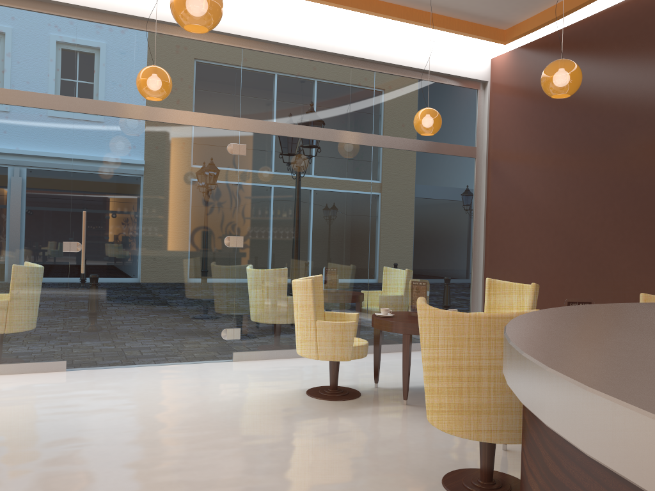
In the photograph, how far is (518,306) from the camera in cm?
543

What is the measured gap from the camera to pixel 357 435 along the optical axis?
3876 millimetres

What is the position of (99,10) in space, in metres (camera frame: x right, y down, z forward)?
(-2.21, -2.28, 5.50)

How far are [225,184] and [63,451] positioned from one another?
330 cm

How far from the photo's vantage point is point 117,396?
4.66 m

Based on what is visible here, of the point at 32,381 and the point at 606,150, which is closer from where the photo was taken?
the point at 32,381

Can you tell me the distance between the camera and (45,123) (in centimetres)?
537

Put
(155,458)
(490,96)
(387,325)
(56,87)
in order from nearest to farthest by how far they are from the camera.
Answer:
(155,458)
(387,325)
(56,87)
(490,96)

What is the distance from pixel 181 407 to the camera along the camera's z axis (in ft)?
14.4

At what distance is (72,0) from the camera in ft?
17.6

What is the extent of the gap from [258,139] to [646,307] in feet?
15.6

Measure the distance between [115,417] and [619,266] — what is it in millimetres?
4742

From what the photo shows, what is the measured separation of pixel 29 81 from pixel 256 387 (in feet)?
11.6

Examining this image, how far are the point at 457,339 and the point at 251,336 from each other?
12.3ft

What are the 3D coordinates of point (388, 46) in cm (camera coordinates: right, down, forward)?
(73, -238, 679)

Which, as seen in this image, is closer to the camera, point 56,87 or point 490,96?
point 56,87

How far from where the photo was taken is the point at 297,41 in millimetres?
6310

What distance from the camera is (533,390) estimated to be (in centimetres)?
102

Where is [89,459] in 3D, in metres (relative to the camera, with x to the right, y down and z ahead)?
(-1.39, 1.25, 3.31)

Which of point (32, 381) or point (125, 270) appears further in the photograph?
point (125, 270)

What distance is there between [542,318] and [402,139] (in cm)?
554

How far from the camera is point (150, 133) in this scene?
576 cm

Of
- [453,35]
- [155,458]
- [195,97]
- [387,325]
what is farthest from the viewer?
[453,35]
